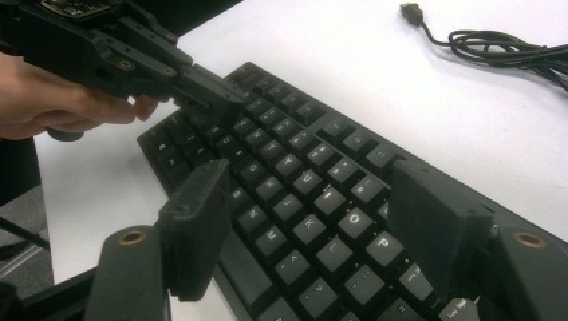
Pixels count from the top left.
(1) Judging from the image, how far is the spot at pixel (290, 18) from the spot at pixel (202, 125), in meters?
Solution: 0.214 meters
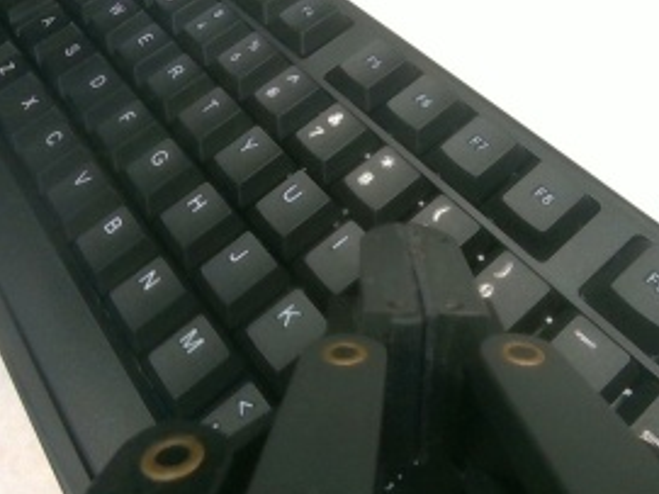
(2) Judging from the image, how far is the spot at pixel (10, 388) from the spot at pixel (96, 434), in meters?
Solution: 0.043 meters
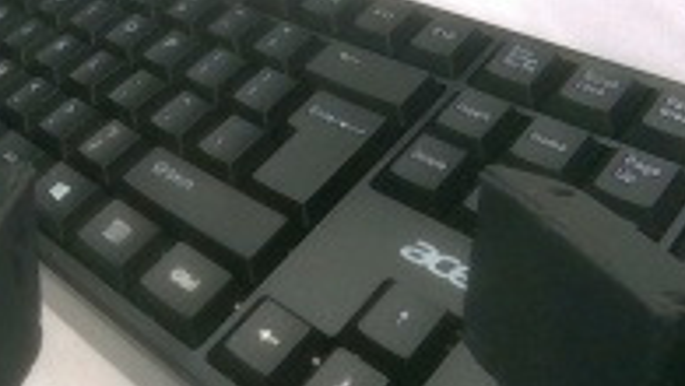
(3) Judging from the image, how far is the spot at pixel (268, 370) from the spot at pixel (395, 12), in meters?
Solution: 0.115 meters
